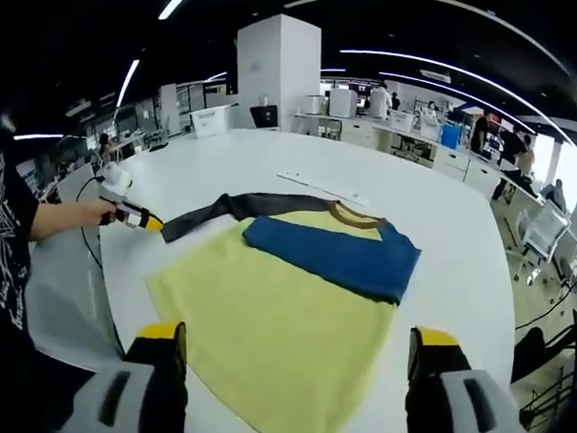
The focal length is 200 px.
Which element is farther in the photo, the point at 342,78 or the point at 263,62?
the point at 342,78

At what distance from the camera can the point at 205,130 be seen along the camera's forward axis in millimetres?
1302

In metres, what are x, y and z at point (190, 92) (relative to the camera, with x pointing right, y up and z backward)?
(-3.326, 4.289, -5.263)

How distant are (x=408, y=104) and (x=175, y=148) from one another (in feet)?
23.339

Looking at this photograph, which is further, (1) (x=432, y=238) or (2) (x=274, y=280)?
(1) (x=432, y=238)

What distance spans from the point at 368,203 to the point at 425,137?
1.983 metres

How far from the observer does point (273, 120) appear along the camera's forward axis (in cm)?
257.0

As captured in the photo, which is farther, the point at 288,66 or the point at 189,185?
the point at 288,66

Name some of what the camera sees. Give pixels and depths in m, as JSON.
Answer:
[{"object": "thin pale strip", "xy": [319, 187], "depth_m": 0.561}, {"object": "yellow shirt", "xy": [268, 318], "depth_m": 0.238}, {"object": "white table", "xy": [439, 217], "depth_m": 0.436}]

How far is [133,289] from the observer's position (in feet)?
0.865

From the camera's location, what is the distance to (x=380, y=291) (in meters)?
0.258

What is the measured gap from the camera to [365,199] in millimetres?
502

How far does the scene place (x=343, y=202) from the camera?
0.490 m

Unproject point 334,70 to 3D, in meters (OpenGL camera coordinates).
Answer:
(1.564, 5.336, -5.702)

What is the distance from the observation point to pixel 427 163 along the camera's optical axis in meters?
3.339

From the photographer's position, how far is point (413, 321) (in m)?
0.215

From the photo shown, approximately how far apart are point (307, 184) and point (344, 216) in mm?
183

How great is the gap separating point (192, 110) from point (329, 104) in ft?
18.054
